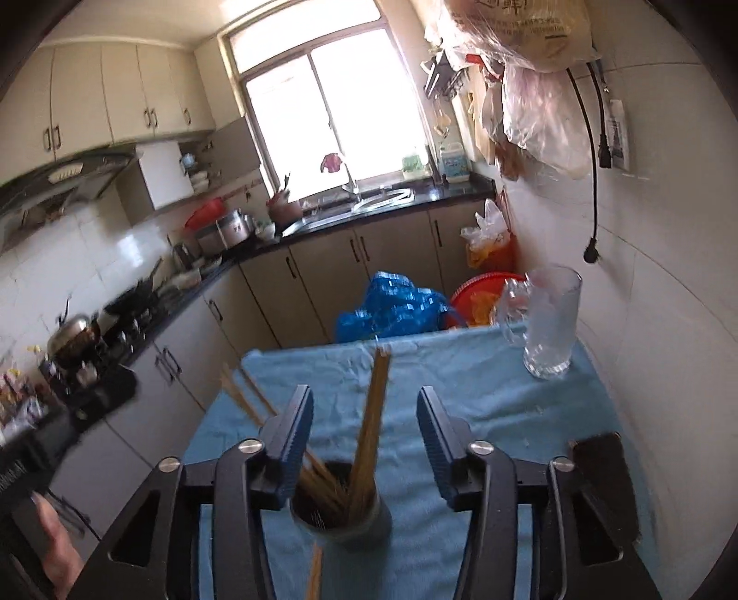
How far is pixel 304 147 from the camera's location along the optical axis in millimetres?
1704

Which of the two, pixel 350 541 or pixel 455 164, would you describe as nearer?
pixel 350 541

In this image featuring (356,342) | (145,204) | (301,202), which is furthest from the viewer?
(301,202)

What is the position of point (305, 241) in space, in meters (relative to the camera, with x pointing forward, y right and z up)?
(1.417, -0.303, 0.404)

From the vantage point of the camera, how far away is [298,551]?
0.25 m

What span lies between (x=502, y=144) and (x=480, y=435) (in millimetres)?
808

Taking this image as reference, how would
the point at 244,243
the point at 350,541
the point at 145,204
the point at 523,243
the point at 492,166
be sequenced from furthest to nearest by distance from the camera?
the point at 244,243 > the point at 145,204 > the point at 492,166 > the point at 523,243 > the point at 350,541

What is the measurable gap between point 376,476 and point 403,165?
1.79 metres

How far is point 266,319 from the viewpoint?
174.5cm

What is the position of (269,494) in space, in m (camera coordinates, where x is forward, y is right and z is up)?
(0.064, -0.026, -0.048)

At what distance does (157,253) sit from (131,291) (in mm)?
623

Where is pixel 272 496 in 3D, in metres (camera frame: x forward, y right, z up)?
(0.064, -0.025, -0.049)

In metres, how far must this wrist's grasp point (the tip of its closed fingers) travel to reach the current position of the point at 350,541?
0.19

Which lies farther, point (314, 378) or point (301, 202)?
point (301, 202)

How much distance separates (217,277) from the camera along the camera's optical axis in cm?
136.6

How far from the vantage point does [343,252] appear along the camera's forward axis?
1417mm

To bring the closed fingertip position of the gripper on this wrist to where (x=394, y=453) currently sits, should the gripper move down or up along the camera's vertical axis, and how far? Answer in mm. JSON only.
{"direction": "down", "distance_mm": 141}

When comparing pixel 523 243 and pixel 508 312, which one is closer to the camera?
pixel 508 312

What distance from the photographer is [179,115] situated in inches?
46.35

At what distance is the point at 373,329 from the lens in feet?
2.85

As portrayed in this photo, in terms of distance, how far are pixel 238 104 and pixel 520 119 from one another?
77.75 inches

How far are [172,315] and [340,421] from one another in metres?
1.03

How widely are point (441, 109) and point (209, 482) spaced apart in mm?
1816

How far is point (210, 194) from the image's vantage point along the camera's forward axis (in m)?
1.84

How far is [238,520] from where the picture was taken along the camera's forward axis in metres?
0.05

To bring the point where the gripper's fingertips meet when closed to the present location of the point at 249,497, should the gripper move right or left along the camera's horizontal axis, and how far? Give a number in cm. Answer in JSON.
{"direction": "left", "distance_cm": 3.0}

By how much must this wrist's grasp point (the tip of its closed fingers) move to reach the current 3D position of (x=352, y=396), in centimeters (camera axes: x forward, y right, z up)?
(32.8, -2.0, -9.0)
